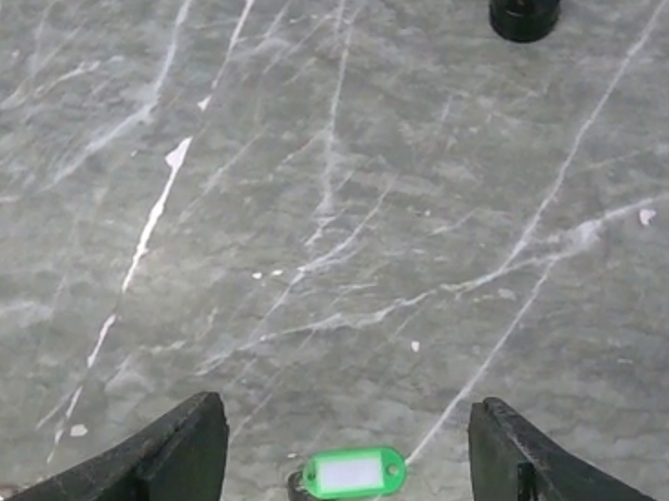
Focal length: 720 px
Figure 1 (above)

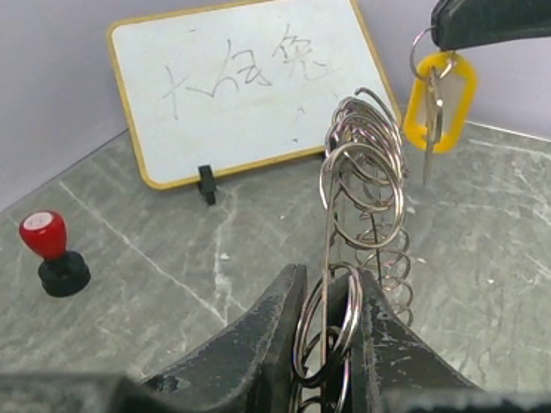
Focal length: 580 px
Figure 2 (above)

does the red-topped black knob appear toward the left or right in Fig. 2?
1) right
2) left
2
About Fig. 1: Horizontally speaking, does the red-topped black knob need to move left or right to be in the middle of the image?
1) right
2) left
2
